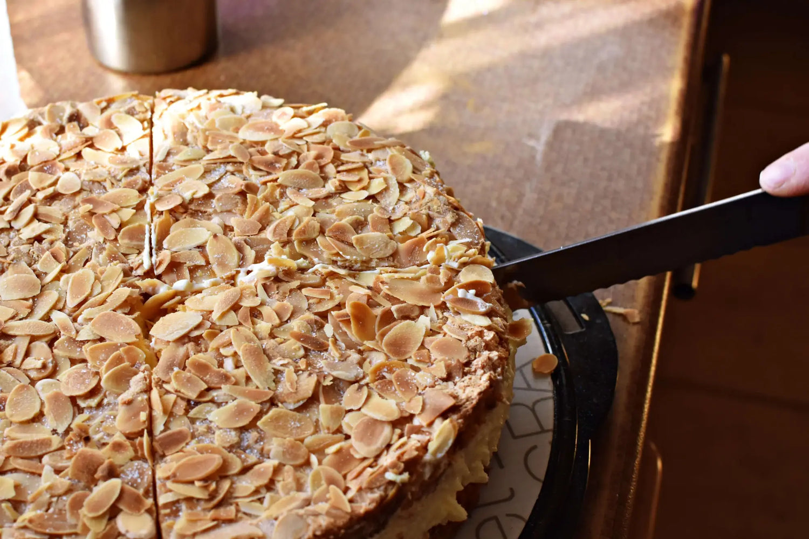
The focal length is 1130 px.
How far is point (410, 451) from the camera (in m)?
0.367
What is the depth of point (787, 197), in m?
0.423
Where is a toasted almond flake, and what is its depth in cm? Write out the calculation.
Location: (412, 291)
Edge pixels: (384, 284), (440, 299)
Span in pixels = sqrt((440 - 384)**2 + (299 - 284)**2) = 58 px
Real span ~ 2.1 cm
Distance = focal length * real span / span in pixels = 1130 * 2.1 / 58 = 40.9 cm
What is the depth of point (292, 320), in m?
0.405
